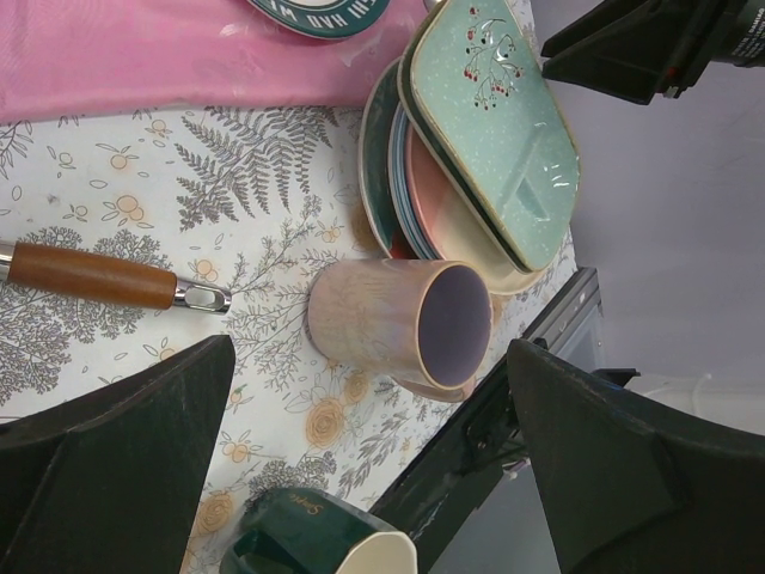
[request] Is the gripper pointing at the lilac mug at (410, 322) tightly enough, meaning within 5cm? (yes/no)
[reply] No.
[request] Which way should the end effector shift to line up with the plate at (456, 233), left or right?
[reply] Right.
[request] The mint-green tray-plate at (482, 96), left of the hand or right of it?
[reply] Right.
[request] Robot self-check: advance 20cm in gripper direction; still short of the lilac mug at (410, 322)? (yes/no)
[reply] No.
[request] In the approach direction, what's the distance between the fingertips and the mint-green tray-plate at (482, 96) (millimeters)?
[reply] 265mm.
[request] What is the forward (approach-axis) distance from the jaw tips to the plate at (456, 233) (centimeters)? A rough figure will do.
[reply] 20cm.
